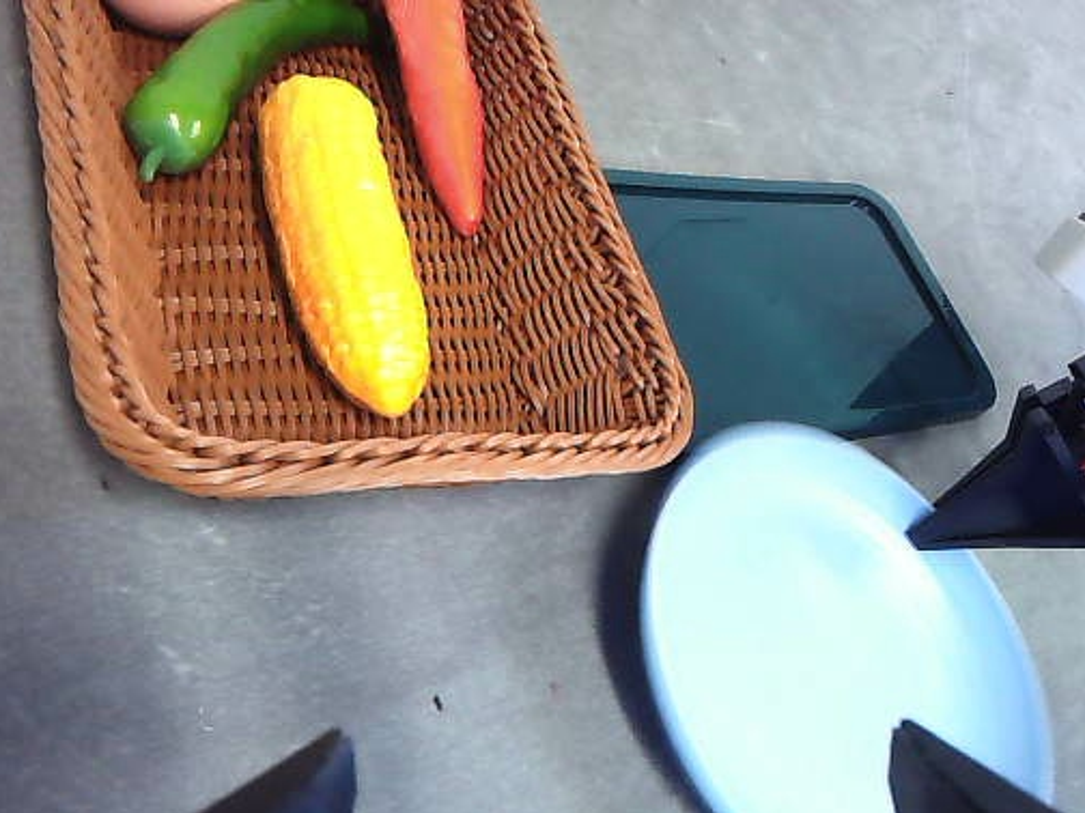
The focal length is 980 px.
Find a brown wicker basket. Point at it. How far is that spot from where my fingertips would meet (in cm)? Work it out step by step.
Where the fingertips would meet: pixel (633, 752), depth ≈ 12.3 cm
Brown wicker basket: pixel (158, 441), depth ≈ 25.6 cm
Ahead = object depth - fingertip depth = 25.6 - 12.3 = 13.3 cm
Right of the fingertips ≈ -12.2 cm
Down from the fingertips ≈ -4.9 cm
Distance = √(ahead² + right² + down²) = √(13.3² + (-12.2)² + (-4.9)²) = 18.7 cm
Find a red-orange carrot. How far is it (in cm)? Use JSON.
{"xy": [438, 106], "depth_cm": 40.5}
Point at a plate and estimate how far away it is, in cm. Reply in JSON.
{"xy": [825, 667], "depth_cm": 40.7}
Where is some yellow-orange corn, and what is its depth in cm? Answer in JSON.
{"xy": [345, 237], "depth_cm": 33.0}
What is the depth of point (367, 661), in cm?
32.3
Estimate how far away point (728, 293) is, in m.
0.50
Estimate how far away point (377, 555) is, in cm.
34.3
